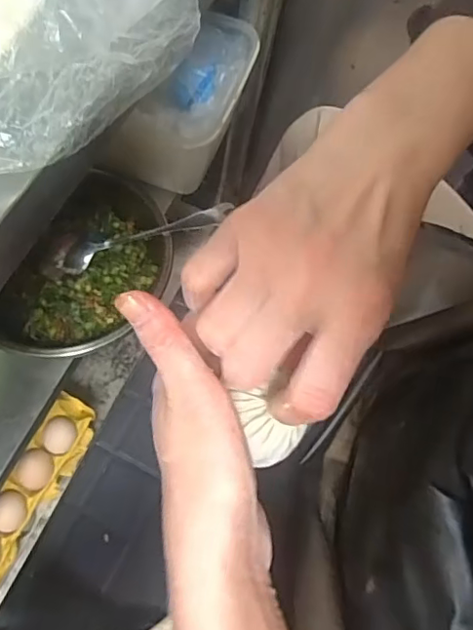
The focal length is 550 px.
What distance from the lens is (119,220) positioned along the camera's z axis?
0.55 m

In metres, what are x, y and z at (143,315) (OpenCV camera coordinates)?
(-0.040, -0.001, 0.234)

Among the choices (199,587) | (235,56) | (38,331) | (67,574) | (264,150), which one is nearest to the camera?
(199,587)

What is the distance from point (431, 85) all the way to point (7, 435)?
436 millimetres

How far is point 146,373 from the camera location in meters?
0.95

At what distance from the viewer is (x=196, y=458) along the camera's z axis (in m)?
0.23

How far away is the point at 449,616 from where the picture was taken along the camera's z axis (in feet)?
1.06

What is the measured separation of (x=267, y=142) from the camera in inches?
37.52

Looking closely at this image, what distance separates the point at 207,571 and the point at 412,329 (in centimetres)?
30.6

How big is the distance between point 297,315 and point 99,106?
12.2cm

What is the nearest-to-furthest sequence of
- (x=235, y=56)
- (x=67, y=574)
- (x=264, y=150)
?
(x=235, y=56) < (x=67, y=574) < (x=264, y=150)

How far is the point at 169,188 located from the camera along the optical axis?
603mm

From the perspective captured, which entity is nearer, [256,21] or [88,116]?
[88,116]

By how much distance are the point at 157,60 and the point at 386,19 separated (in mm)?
457

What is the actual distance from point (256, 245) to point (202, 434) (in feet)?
0.26

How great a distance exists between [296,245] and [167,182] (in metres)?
0.41

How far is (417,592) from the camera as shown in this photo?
1.113 ft

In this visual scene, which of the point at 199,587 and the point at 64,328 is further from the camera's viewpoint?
the point at 64,328

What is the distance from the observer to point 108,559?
0.85 meters

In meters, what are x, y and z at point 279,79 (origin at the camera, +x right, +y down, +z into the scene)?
(0.069, -0.382, 0.872)

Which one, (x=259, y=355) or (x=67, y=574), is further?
(x=67, y=574)

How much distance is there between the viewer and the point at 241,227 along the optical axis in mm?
240

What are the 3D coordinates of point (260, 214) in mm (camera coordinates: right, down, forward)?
(10, -45, 240)
